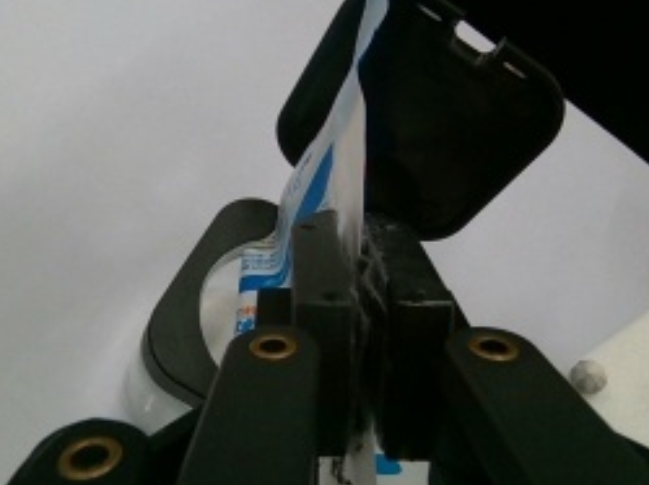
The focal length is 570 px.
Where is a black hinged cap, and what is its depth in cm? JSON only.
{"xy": [463, 105], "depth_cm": 16.6}
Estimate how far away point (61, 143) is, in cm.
27.5
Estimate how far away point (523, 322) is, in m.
0.330
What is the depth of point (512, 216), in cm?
36.9
